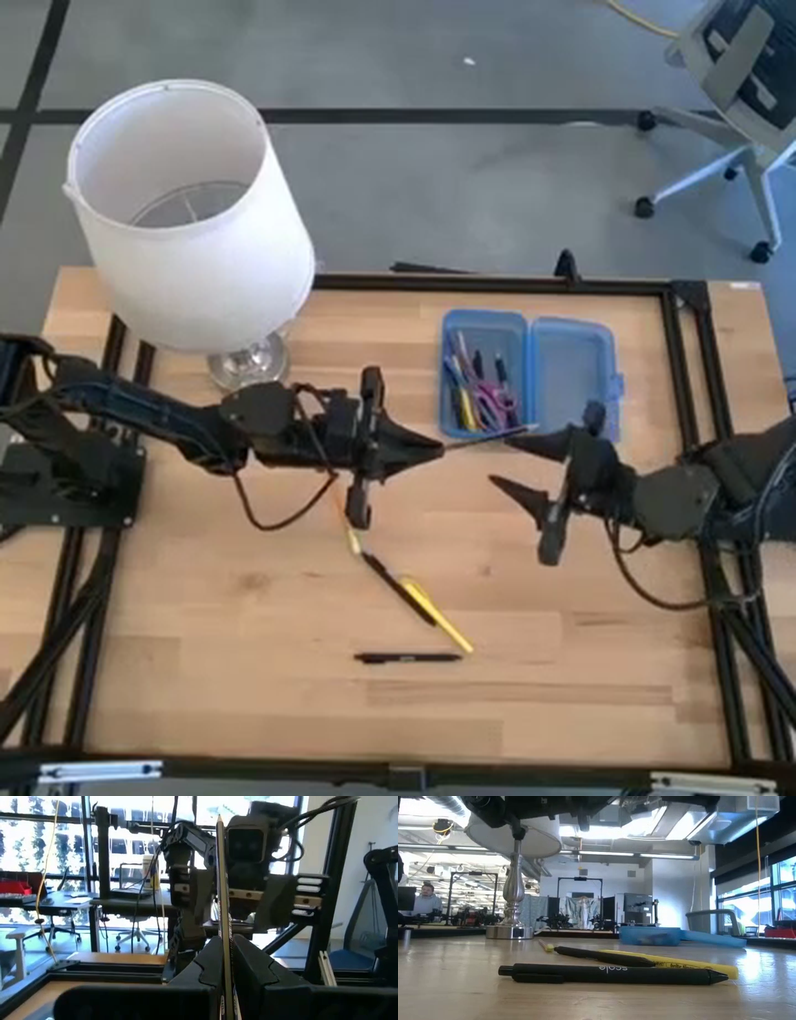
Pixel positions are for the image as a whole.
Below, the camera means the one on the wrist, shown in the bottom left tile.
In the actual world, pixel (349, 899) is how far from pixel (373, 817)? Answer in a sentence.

Taking depth into account, pixel (349, 899) and pixel (373, 817) are 1.2 metres apart.

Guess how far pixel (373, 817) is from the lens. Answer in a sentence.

Seen from the camera, pixel (373, 817) lies at a depth of 2.8 metres.

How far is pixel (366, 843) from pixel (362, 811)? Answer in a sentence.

Pixel (366, 843) and pixel (362, 811) sit about 0.4 metres from each other.

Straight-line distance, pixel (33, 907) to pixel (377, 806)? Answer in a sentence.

The vector from pixel (33, 907) to pixel (377, 806) has a length of 4.2 metres.

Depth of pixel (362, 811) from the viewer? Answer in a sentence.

Relative to the camera, pixel (362, 811) sits at a depth of 2.8 metres.

